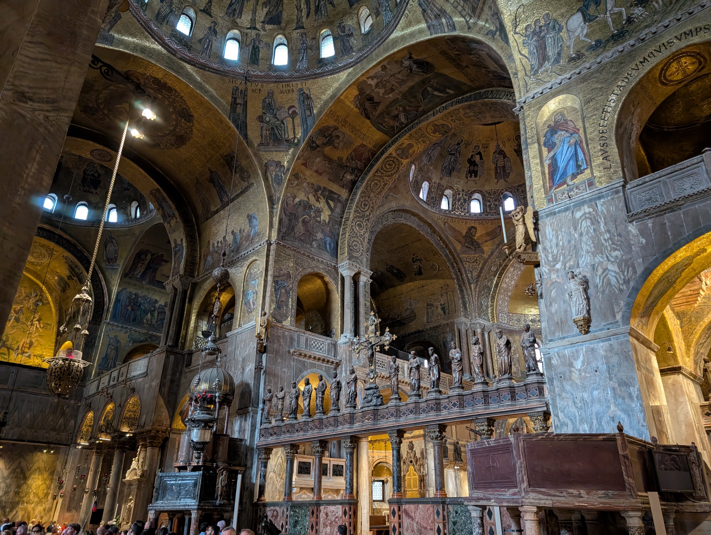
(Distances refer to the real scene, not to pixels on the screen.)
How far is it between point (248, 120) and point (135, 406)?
1090 centimetres

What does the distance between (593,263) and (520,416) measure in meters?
3.44

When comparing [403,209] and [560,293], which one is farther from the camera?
[403,209]

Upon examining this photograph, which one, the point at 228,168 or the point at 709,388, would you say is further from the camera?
the point at 228,168

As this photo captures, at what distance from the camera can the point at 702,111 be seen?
1091cm

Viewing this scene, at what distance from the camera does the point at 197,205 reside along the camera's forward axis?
19.6 metres

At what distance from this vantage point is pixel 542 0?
35.8 ft

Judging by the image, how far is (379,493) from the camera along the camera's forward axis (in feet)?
62.6

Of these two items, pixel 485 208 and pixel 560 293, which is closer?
pixel 560 293

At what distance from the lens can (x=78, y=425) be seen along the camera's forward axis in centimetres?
2128

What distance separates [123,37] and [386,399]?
45.3 ft

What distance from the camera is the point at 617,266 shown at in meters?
8.41

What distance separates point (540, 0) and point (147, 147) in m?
13.7

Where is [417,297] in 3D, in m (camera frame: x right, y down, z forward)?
(2.91, 1.40, 23.55)

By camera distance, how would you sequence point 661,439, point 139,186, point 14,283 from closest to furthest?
point 14,283, point 661,439, point 139,186

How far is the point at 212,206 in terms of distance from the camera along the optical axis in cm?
1917

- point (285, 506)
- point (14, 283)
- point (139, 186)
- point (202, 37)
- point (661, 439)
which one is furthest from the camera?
point (139, 186)

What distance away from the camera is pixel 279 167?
17.2 meters

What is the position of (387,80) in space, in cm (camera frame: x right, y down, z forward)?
(99, -580, 1562)

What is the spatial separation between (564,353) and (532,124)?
495 cm

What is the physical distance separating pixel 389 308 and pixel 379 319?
4.56ft

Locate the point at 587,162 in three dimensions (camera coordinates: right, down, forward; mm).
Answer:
(4378, -1976, 9492)

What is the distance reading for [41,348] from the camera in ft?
76.4
